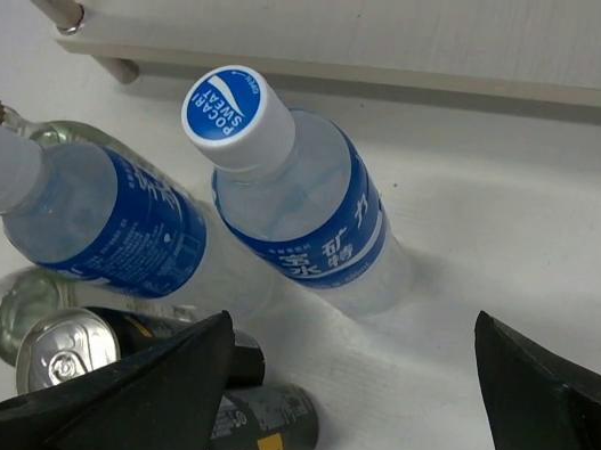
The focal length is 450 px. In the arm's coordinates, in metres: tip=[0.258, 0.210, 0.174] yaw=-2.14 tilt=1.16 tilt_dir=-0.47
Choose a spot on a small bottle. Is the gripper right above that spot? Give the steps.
Small bottle: at (32, 293)
Going straight down, the gripper lands at: (417, 362)
Offset right in the picture ≈ -0.175 m
Offset up in the picture ≈ 0.027 m
Picture right, in the arm's axes = (cos(yaw), sin(yaw)) = (cos(-2.14), sin(-2.14)) = (-0.539, -0.842)
Picture up, in the arm's axes = (-sin(yaw), cos(yaw)) = (0.842, -0.539)
Move = offset right · picture right + offset up · picture up = -0.175 · (-0.539, -0.842) + 0.027 · (0.842, -0.539) = (0.117, 0.133) m
Target = tip + move = (0.258, 0.210) + (0.117, 0.133) = (0.375, 0.343) m
Length of the move = √(0.117² + 0.133²) = 0.177 m
Lined up (within 0.02 m)? 0.177 ≥ 0.02, so no
